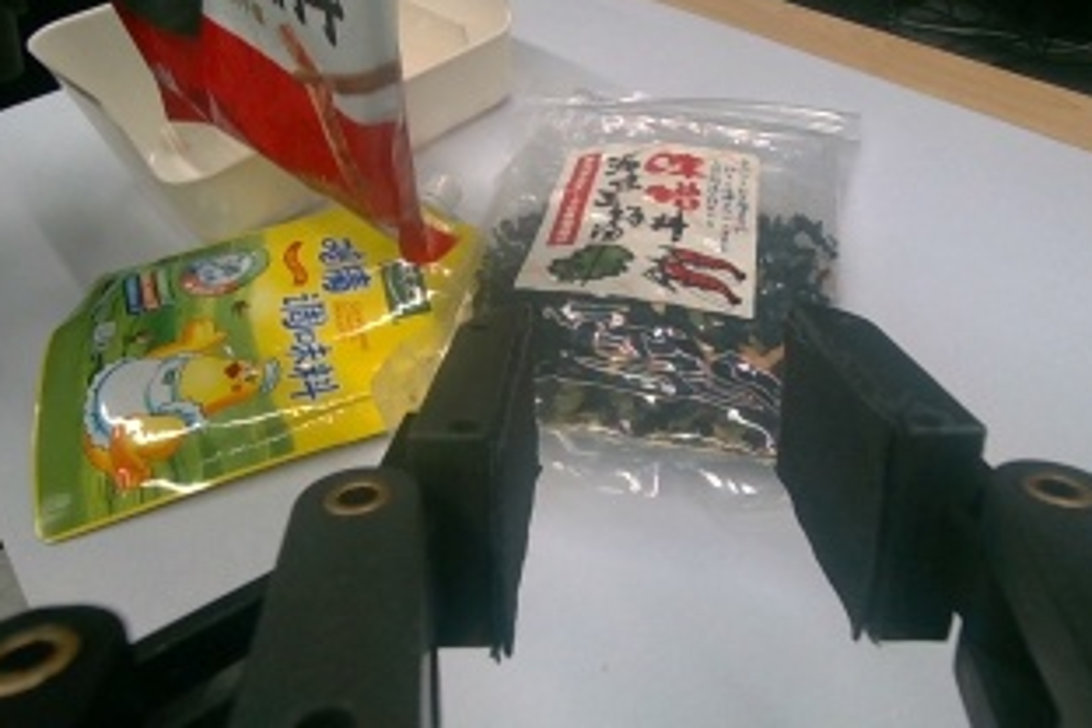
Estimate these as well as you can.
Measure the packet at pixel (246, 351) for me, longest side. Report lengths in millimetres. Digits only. 187
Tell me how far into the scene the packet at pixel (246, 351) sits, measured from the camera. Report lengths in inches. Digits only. 12.7
